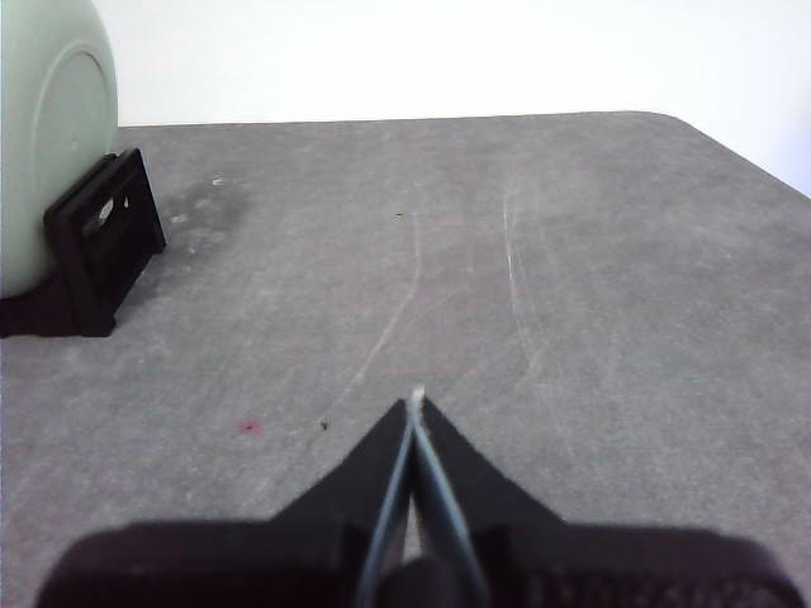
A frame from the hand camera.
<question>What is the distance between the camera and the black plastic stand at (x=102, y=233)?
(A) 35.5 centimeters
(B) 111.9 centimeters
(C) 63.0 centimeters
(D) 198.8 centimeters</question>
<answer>A</answer>
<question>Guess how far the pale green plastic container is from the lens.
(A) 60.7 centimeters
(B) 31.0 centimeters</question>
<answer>B</answer>
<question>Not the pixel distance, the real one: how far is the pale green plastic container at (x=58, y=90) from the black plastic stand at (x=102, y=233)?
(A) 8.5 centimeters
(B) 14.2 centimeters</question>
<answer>A</answer>
